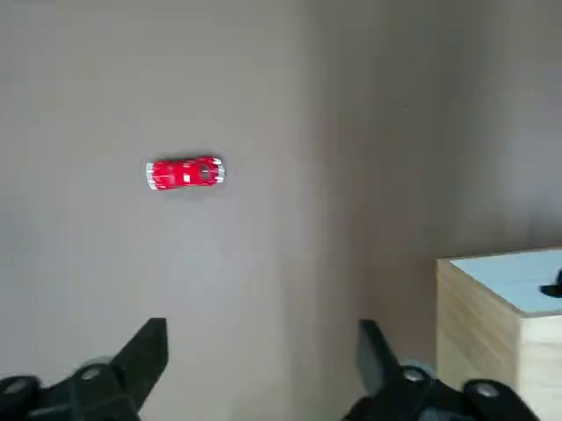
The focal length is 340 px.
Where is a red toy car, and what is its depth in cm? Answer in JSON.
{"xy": [204, 170], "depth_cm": 52.3}
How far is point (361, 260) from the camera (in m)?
0.58
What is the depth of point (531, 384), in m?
0.40
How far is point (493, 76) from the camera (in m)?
0.53
